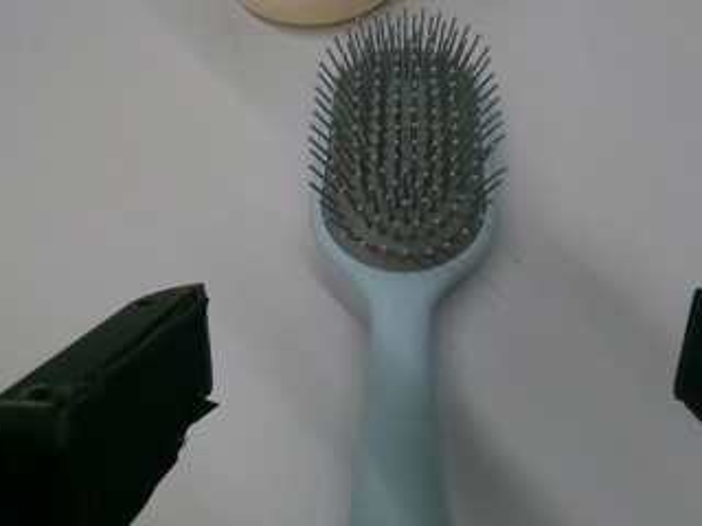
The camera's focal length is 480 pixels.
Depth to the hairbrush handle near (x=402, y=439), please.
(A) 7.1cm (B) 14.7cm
B
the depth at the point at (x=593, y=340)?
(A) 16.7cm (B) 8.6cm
A
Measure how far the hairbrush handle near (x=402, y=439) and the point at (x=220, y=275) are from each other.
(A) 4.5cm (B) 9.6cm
B
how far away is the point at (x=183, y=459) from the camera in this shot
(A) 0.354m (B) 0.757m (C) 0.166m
C
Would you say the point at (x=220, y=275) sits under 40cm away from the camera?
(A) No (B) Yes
B
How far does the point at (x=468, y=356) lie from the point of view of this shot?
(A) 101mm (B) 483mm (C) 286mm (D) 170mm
D
